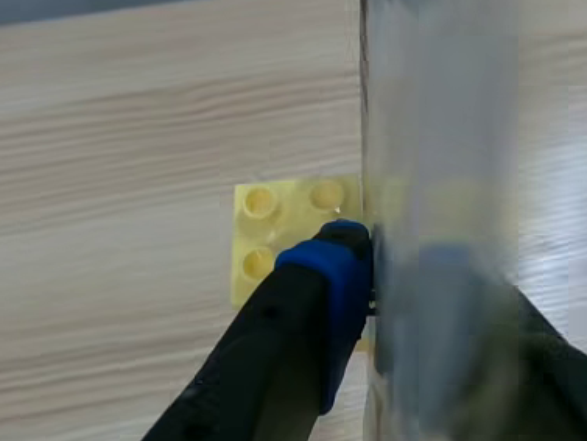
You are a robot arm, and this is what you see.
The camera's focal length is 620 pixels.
The point at (534, 346) is how far from the camera?

8.8 centimetres

Which is at less depth: the point at (340, 342) or the point at (209, 292)?

The point at (340, 342)

The point at (555, 194) from the point at (271, 315), distance?

22.3 centimetres

